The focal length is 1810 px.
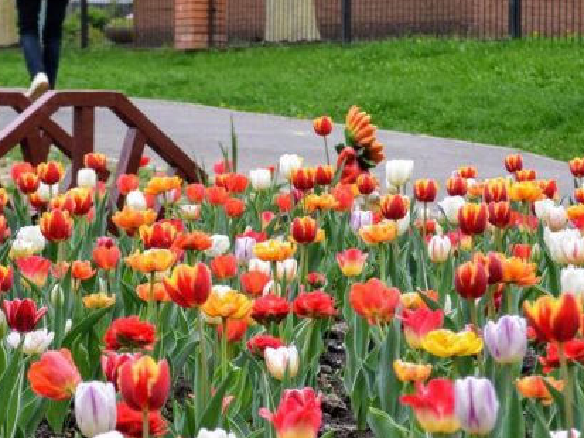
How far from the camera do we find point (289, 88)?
16.4 meters

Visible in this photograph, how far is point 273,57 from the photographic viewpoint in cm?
2091

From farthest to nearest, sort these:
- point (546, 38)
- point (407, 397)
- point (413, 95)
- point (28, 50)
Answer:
point (546, 38)
point (413, 95)
point (28, 50)
point (407, 397)

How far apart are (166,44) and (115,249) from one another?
77.6 ft

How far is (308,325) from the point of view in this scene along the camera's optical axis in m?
3.64

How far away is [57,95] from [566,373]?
449cm

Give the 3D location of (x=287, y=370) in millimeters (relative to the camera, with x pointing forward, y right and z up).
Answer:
(2896, -7, -242)

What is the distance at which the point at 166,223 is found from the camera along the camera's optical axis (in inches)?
150

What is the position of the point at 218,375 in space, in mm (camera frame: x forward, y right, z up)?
(3399, -138, -293)

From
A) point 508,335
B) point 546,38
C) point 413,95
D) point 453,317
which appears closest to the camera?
point 508,335

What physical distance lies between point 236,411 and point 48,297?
98 centimetres

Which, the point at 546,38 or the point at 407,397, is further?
the point at 546,38

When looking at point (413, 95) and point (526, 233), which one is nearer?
point (526, 233)

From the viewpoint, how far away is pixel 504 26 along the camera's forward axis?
2255 centimetres

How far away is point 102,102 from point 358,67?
38.5 ft

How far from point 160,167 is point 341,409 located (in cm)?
558

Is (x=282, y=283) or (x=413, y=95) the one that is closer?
(x=282, y=283)

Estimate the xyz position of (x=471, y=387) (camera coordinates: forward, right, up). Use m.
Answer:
(2.23, 0.22, -0.21)

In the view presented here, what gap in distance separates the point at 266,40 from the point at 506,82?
817 cm

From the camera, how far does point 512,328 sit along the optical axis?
2.70 meters

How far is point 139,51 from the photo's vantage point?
25.1 m

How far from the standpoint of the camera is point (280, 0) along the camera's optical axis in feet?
77.0

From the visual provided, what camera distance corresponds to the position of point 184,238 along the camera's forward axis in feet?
12.3
